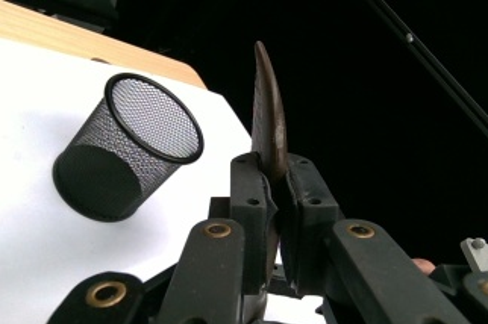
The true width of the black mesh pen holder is seventy-four millimetres.
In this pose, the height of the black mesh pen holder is ninety-eight millimetres.
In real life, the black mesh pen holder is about one hundred twenty-seven millimetres long.
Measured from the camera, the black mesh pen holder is three hundred fifteen millimetres away.
